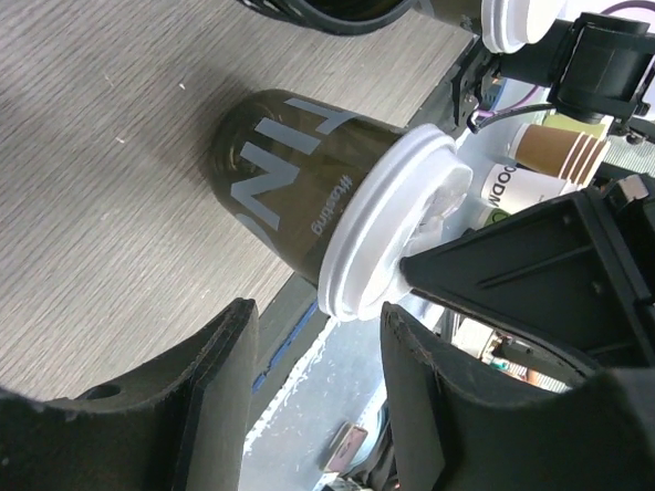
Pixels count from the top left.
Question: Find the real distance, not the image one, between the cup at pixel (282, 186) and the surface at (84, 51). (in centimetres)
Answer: 8.1

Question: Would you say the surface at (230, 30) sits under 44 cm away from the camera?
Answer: yes

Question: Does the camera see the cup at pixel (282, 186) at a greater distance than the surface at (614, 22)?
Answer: no

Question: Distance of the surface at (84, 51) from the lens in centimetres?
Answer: 14.6

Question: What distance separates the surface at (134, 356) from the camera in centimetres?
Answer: 22.7

